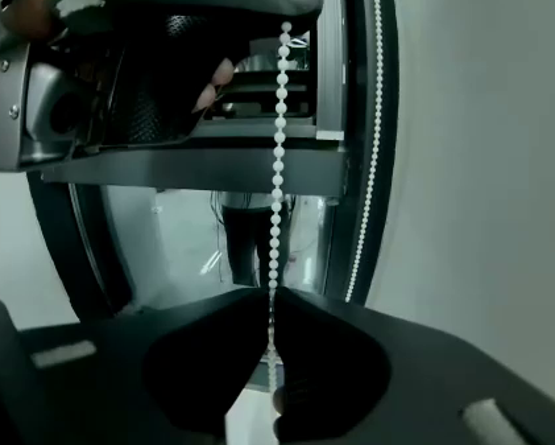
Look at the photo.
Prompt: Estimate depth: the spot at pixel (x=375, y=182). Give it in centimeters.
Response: Approximately 20.1 cm.

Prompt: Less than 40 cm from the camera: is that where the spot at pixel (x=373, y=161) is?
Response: Yes.

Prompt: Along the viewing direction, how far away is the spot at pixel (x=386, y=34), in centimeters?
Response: Approximately 13.5 cm.

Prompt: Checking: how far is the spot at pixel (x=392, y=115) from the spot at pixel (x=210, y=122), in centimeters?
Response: Approximately 22.4 cm.

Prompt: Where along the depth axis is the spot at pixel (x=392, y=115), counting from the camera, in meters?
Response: Approximately 0.170 m.

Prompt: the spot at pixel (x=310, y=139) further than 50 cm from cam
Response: No.

